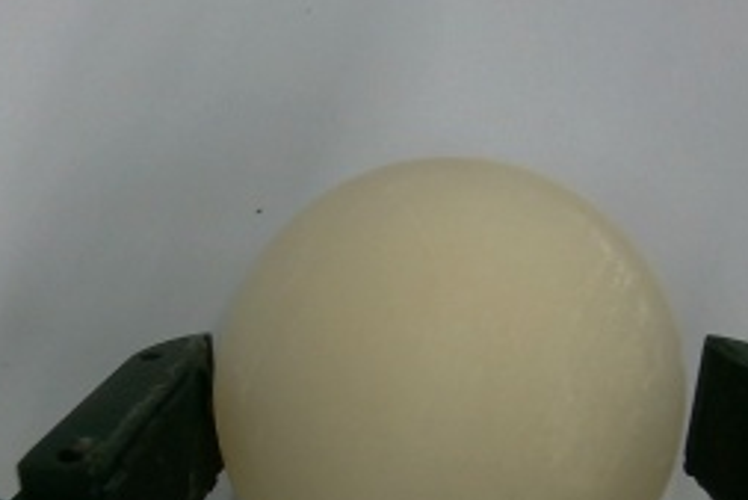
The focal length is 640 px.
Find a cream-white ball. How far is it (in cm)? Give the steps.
Position in the image: (447, 359)
Edge pixels: (217, 394), (681, 394)
Size in pixels = 681 - 217 = 464 px
Actual size ~ 5.8 cm
Distance = focal length * actual size / size in pixels = 640 * 5.8 / 464 = 8.0 cm
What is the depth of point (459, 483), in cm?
8.1
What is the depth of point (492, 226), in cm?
8.2
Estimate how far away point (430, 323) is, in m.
0.076
